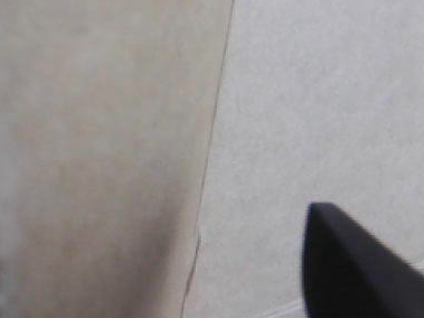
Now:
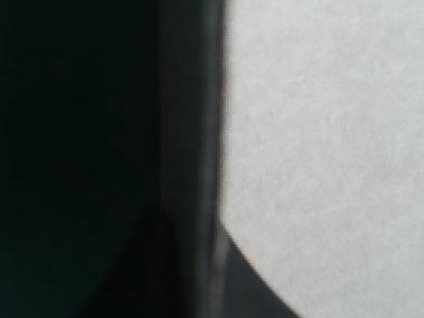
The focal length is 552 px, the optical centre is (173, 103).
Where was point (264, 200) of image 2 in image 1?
[294, 83]
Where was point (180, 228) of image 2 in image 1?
on the gripper
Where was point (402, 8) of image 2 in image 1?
out of view
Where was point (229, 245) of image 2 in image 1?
on the gripper
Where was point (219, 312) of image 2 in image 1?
on the gripper
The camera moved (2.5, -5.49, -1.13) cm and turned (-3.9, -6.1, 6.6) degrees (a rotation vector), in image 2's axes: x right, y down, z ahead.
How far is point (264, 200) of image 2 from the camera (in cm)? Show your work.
Match in image 1: (294, 83)
Lens distortion: small
Corrected for the turn = (294, 83) rotated by (3.9, 6.1, -6.6) degrees = (353, 26)
Parallax in y = 26 - 200 = -174 px
Pixels from centre = 26 - 103 = -77 px
Depth = (focal length * move down - pixels from centre * move ahead) / parallax = (552 * (-5.49) - (-77) * (-1.13)) / (-174) = (-3030.48 - 87.01) / (-174) = -3117.49 / (-174) = 17.9 cm
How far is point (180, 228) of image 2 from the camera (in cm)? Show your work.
Match in image 1: it moves with the camera, so can't triangulate
Depth by eye: about 10.9 cm
